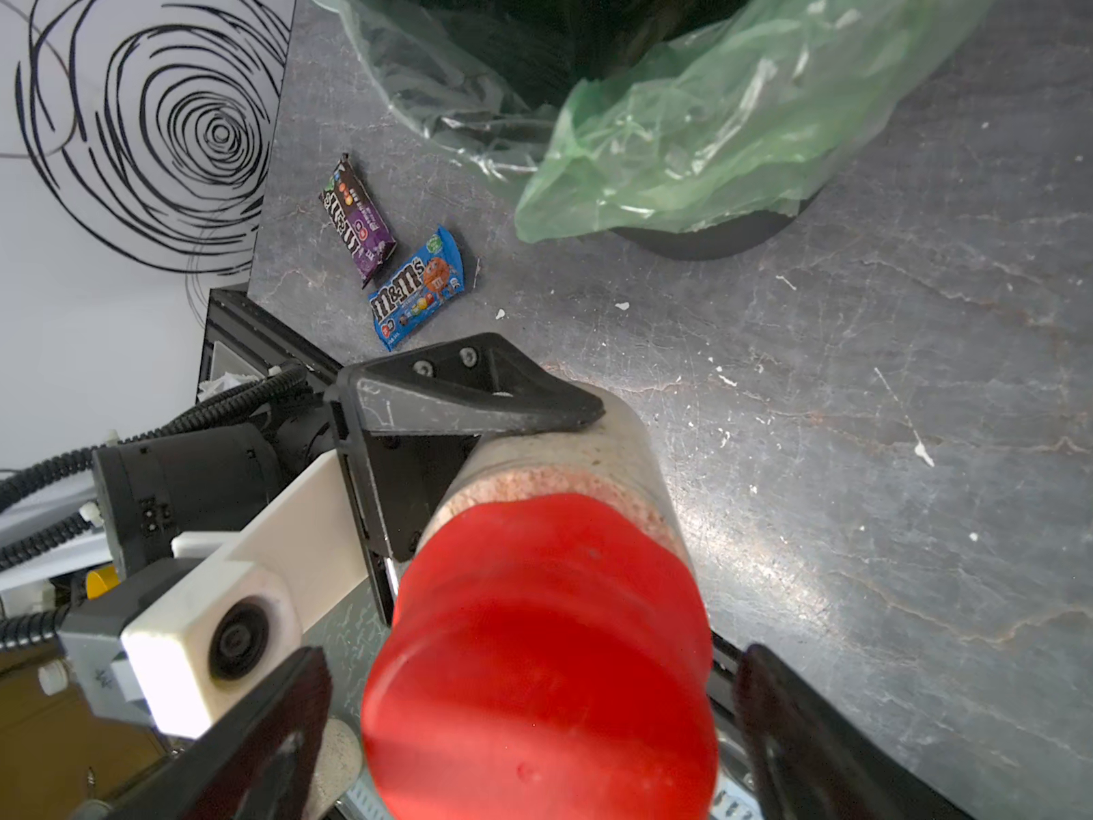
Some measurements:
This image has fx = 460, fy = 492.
Determine whether the blue candy packet at (425, 283) is wider than 90 mm.
[1] Yes
[2] No
Answer: [2] No
Tell me: the red lid or the blue candy packet at (425, 283), which is nearer the camera?
[1] the blue candy packet
[2] the red lid
Answer: [2] the red lid
How far is the purple candy packet at (365, 234) from me, looking through this camera?
[1] 294 mm
[2] 469 mm
Answer: [2] 469 mm
